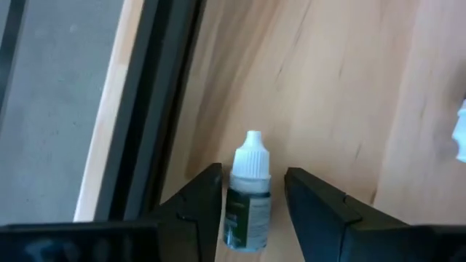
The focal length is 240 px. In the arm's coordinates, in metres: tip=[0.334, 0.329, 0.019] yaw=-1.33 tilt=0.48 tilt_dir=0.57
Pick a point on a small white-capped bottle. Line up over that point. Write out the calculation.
Small white-capped bottle: pixel (247, 191)
Going straight down, the gripper lands at: (256, 175)
Offset right in the picture: about -0.001 m
Offset up in the picture: about -0.005 m
Picture right, in the arm's axes = (cos(yaw), sin(yaw)) = (cos(-1.33), sin(-1.33)) = (0.238, -0.971)
Picture up, in the arm's axes = (-sin(yaw), cos(yaw)) = (0.971, 0.238)
Move = offset right * picture right + offset up * picture up = -0.001 * (0.238, -0.971) + (-0.005) * (0.971, 0.238) = (-0.005, 0.000) m
New position = tip + move = (0.334, 0.329) + (-0.005, 0.000) = (0.329, 0.329) m
Distance to move = sqrt((-0.005)^2 + 0.000^2) = 0.005 m
Lined up before the move (within 0.02 m)? 0.005 < 0.02, so yes
